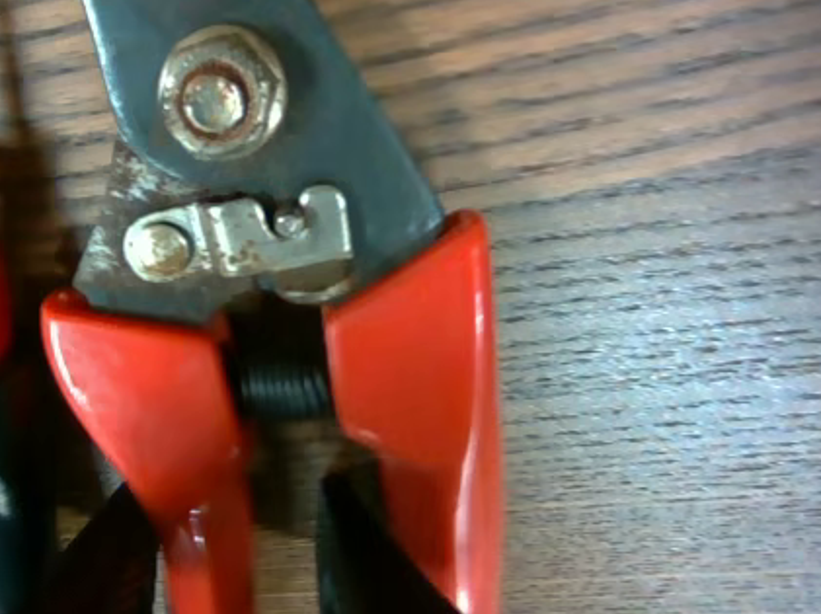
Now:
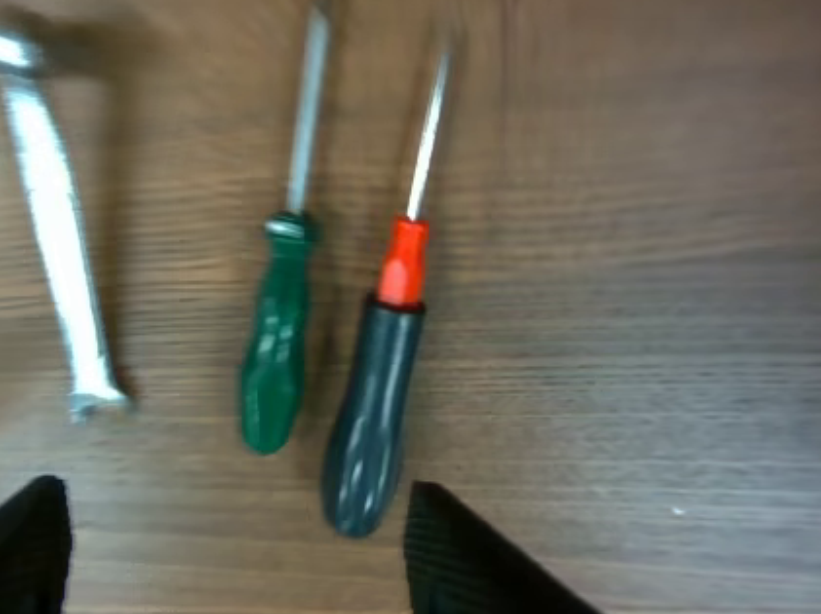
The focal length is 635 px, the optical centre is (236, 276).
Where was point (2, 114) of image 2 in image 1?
out of view
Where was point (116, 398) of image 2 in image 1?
out of view
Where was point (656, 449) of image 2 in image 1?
[575, 560]
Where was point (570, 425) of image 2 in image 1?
hidden
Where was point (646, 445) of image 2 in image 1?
[555, 555]
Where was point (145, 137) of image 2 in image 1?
out of view
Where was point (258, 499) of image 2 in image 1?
out of view
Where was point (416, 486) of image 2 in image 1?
on the gripper
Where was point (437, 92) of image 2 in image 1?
out of view
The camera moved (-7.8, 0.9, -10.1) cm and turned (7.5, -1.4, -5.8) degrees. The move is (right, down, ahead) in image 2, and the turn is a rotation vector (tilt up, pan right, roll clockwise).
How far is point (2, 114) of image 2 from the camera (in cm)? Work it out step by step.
In image 1: out of view, so can't triangulate
Depth by eye ≈ 18.7 cm
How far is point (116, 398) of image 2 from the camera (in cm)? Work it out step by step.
In image 1: out of view, so can't triangulate
Depth by eye ≈ 20.4 cm
